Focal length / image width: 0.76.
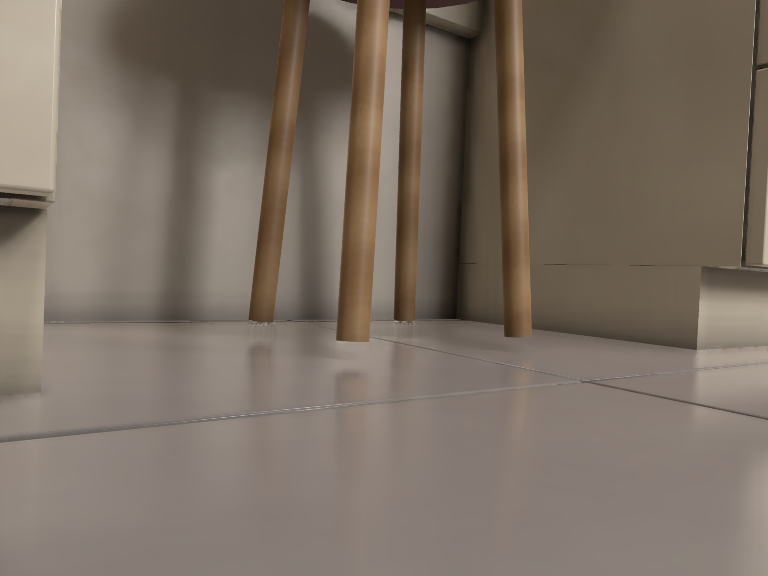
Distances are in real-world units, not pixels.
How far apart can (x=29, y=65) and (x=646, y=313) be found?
0.642 m

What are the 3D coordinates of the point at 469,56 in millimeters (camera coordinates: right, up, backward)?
(137, 371, -945)

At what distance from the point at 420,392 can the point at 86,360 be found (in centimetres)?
22.6

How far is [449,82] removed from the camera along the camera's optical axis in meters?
0.927

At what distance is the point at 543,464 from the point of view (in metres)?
0.212

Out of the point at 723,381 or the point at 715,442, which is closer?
the point at 715,442

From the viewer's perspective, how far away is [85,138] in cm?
64.4

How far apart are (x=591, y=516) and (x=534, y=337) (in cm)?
54.5

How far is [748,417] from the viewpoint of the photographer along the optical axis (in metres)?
0.308

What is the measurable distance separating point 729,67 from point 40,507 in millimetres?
702

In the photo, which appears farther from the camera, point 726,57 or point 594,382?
point 726,57

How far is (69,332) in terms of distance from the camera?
1.787 feet

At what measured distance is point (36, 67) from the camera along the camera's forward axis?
23.2 centimetres

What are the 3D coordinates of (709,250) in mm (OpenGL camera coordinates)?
(345, 40, -624)

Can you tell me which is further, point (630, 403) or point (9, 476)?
point (630, 403)

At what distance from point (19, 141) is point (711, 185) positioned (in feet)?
2.068

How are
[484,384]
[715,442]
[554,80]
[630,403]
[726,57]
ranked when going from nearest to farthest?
1. [715,442]
2. [630,403]
3. [484,384]
4. [726,57]
5. [554,80]

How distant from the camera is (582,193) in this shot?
759mm

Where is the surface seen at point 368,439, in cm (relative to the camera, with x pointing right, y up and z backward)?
(-0.6, -6.0, -23.5)

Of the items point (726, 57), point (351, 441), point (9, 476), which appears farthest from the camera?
point (726, 57)

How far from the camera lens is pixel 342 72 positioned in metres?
0.820

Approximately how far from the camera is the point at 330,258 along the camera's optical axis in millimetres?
821

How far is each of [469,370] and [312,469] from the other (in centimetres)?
24.2
